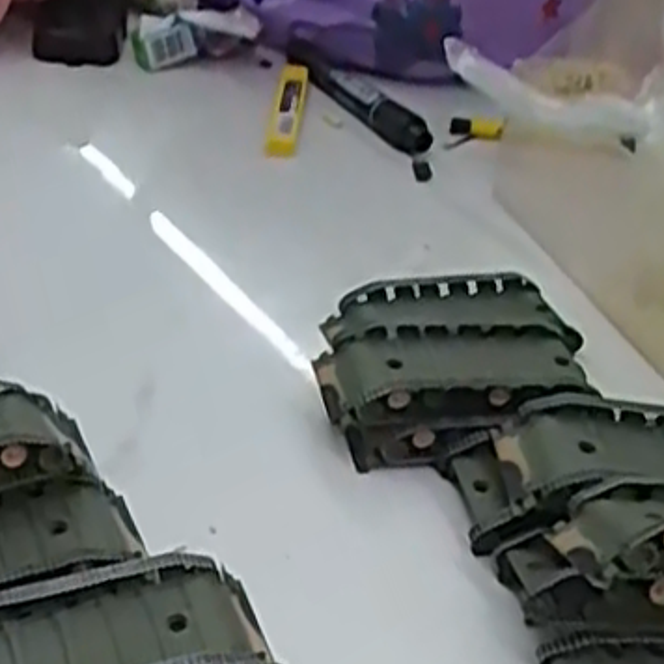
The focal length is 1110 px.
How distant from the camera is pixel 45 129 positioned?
72.5cm

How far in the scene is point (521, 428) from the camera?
1.237ft

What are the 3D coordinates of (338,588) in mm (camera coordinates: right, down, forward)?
(2, 82, 353)

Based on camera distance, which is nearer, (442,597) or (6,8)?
(442,597)

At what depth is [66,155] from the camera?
744 millimetres

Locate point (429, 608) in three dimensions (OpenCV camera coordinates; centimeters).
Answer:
(3.1, 8.7, 34.6)

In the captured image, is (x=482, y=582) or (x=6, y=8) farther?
(x=6, y=8)

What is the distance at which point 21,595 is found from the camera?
0.308 metres

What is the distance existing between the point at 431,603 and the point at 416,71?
1.377 ft

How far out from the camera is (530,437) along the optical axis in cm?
37.0

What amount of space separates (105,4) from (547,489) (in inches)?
19.16

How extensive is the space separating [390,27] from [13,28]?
0.226 meters

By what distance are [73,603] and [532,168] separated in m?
0.347

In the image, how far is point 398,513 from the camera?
14.81 inches

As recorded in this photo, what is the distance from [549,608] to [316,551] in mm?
83

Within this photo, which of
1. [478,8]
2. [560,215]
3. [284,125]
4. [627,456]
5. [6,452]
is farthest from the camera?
[478,8]

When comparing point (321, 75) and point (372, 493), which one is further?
point (321, 75)

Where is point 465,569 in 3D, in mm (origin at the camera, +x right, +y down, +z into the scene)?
(43, 77, 357)

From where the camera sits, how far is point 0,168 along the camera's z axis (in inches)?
29.71

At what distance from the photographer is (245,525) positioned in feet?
1.202

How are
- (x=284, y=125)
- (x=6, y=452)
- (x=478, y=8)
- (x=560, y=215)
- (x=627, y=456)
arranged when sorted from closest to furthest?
(x=6, y=452), (x=627, y=456), (x=560, y=215), (x=284, y=125), (x=478, y=8)

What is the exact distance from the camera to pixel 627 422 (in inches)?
14.99

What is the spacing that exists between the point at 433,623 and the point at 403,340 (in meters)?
0.113
